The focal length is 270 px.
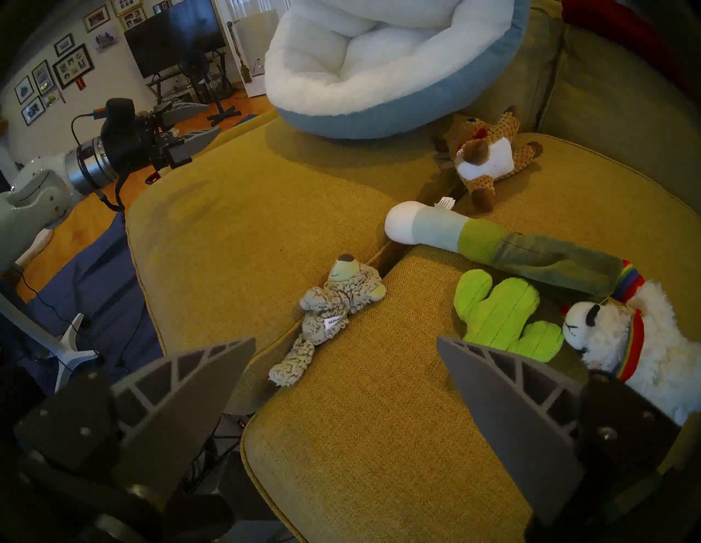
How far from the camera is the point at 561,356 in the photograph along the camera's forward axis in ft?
0.655

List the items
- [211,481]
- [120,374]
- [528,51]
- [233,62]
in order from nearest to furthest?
[528,51] < [211,481] < [120,374] < [233,62]

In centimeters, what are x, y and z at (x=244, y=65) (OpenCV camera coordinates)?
(-127.2, -257.3, 299.5)

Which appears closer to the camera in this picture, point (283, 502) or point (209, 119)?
point (283, 502)

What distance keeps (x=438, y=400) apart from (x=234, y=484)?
670 mm

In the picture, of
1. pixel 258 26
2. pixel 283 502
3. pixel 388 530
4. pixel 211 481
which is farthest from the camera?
pixel 258 26

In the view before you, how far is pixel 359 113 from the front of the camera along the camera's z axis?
1.179 feet

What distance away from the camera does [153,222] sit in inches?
17.77

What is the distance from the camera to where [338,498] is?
0.613 feet

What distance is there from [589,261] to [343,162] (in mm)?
365

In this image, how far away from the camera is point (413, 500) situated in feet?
0.554

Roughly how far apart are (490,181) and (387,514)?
1.199 ft

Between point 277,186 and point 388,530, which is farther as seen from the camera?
point 277,186

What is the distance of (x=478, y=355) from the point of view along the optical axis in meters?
0.080

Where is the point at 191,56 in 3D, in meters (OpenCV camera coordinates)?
(-2.095, -2.893, 3.034)

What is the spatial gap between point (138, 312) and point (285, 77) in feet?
4.354

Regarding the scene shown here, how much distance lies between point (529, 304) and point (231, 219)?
0.386m

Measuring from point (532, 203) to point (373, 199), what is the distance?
21.0cm

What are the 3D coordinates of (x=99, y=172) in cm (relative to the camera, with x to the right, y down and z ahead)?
(-34.8, -13.6, 31.4)

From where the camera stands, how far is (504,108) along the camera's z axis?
47.8cm

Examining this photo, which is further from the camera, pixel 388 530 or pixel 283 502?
pixel 283 502

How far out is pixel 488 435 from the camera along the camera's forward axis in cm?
7.3

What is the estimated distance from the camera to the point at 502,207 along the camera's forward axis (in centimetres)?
32.0
